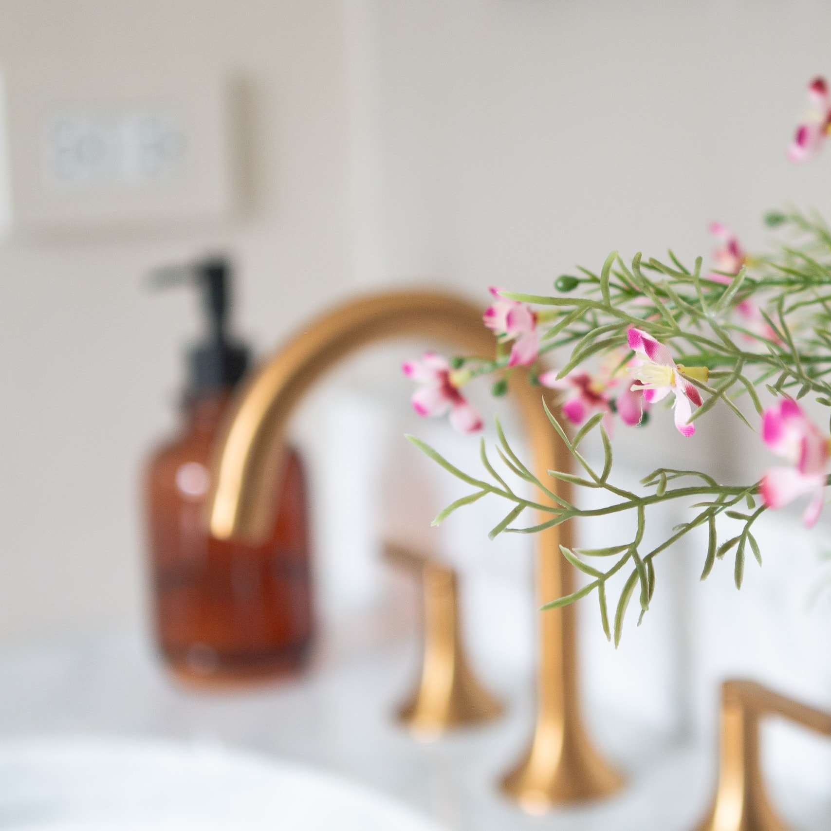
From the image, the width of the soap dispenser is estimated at 69 mm.
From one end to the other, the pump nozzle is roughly 57 mm.
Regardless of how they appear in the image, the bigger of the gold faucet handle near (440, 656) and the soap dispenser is the soap dispenser.
